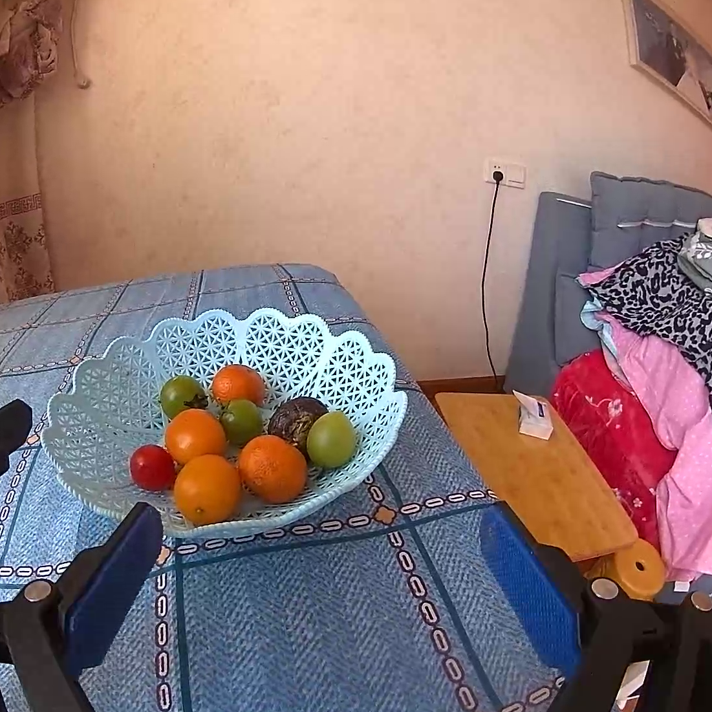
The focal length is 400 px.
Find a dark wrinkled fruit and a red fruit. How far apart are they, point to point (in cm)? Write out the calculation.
Dark wrinkled fruit: at (291, 422), depth ~ 23.5 cm
Red fruit: at (151, 466), depth ~ 21.6 cm
Difference across the image ~ 8.6 cm
Depth difference = 23.5 - 21.6 = 1.9 cm
Total distance = sqrt(difference across the image**2 + depth difference**2) = sqrt(8.6**2 + 1.9**2) = 8.8 cm
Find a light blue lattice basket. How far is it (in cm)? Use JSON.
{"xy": [112, 413], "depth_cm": 25.2}
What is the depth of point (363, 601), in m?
0.17
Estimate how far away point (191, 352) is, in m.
0.31
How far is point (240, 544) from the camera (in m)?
0.20
